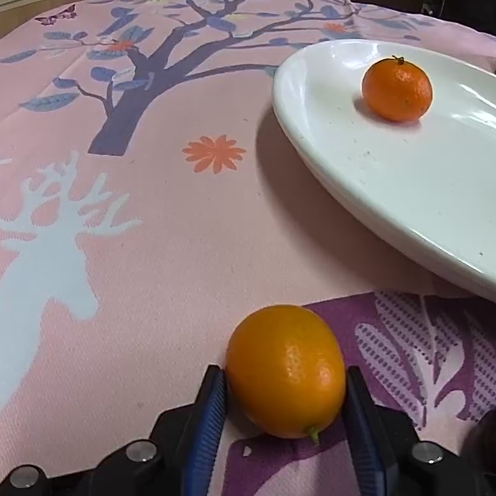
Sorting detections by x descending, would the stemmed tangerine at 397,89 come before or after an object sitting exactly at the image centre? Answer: Before.
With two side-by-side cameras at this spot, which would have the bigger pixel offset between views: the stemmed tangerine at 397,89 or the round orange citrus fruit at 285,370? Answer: The round orange citrus fruit.
